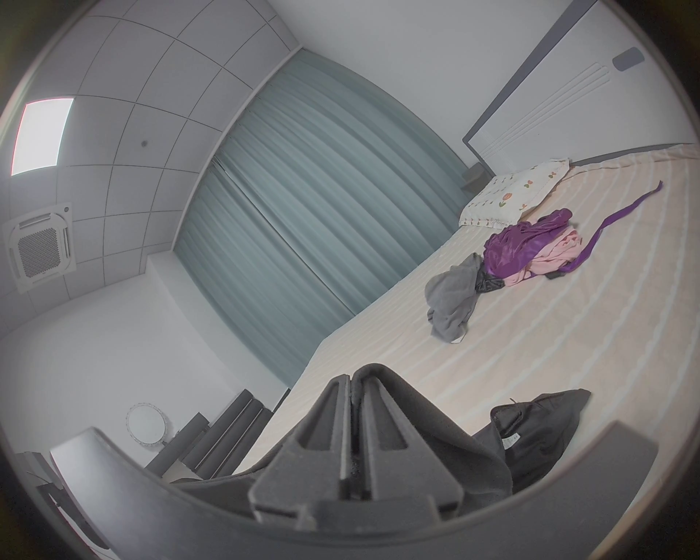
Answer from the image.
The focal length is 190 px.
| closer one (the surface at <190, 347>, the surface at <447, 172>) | The surface at <447, 172> |
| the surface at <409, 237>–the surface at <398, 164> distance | 0.6 m |
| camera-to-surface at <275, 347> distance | 2.3 m |
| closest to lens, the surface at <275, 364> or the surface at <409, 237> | The surface at <409, 237> |
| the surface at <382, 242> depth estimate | 1.6 m |
